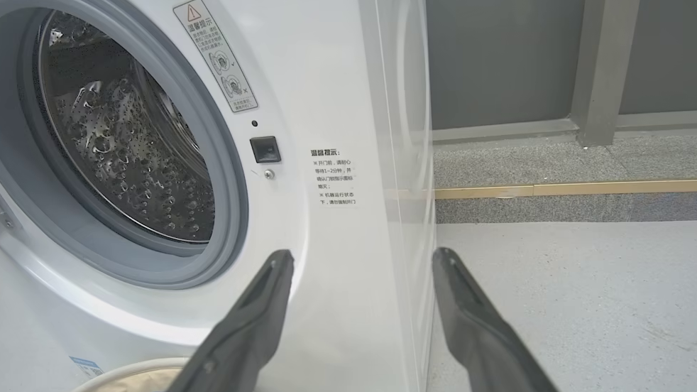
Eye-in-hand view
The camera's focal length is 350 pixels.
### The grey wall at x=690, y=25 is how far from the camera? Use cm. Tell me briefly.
88.2 centimeters.

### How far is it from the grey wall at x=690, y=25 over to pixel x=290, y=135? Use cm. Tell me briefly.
The distance is about 122.1 centimeters.

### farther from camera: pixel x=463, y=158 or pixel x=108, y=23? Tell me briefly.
That's pixel x=463, y=158.

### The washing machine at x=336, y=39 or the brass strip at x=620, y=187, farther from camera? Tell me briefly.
The brass strip sits farther back.

